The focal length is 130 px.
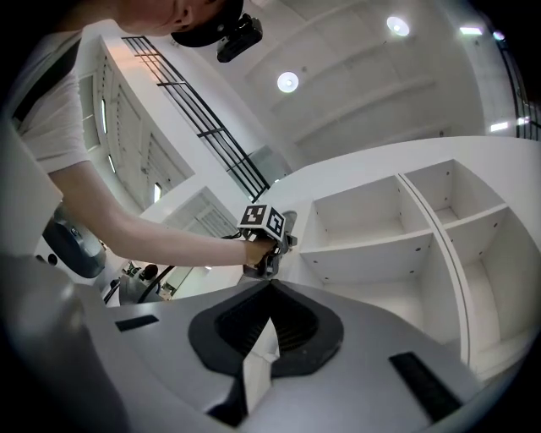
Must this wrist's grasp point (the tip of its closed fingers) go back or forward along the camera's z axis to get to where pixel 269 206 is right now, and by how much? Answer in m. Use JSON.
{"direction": "forward", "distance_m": 0.167}

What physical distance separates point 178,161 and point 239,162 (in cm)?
122.5

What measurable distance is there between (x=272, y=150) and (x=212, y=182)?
263.2cm

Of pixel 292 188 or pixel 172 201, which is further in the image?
pixel 292 188

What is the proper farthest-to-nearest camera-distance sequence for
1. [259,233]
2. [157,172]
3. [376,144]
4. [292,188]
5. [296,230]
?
[376,144] → [157,172] → [292,188] → [296,230] → [259,233]

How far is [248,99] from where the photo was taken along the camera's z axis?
3049 mm

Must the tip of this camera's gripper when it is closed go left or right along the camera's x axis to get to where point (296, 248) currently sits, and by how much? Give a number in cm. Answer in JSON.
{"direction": "right", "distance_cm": 9.4}

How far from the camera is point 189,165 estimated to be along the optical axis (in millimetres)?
1470

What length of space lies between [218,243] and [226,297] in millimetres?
157

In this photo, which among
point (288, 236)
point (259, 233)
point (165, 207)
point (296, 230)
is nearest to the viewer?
point (259, 233)

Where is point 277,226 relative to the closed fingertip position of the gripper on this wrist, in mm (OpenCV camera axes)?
(22, -33, 174)

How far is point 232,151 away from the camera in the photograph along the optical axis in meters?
2.37

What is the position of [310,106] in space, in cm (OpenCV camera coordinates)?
(125.1, -348.6, 316.7)

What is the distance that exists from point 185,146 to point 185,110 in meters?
1.18

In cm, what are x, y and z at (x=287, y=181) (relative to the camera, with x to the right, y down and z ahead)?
(29.7, -62.2, 216.1)

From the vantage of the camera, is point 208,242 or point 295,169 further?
point 295,169

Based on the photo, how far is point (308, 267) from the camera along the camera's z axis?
0.43 meters

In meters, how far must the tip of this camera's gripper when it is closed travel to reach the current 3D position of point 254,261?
0.17

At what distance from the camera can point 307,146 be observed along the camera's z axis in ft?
13.41

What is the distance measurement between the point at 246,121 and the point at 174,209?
3.43 metres

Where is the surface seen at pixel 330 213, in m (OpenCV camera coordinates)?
(0.308, -0.019, 0.628)

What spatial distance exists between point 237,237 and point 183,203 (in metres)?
1.48

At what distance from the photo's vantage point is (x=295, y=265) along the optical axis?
378 mm

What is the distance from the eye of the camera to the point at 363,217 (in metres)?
0.56

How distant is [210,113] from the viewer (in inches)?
82.15

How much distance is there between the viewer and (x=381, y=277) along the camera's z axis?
0.34 metres

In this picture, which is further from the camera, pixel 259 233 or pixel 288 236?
pixel 288 236
